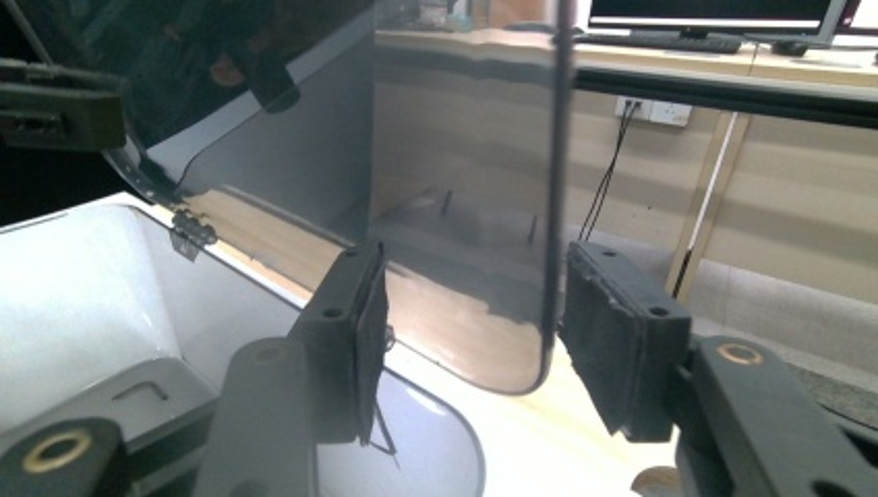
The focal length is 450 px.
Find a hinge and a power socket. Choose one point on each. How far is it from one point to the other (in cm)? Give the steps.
Hinge: at (193, 235), depth ~ 19.3 cm
Power socket: at (640, 114), depth ~ 112.0 cm
Difference across the image ~ 69.4 cm
Depth difference = 112.0 - 19.3 = 92.7 cm
Straight-line distance = sqrt(difference across the image**2 + depth difference**2) = sqrt(69.4**2 + 92.7**2) = 115.8 cm
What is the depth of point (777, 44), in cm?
116.5
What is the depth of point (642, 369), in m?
0.071
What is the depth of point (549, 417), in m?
0.233
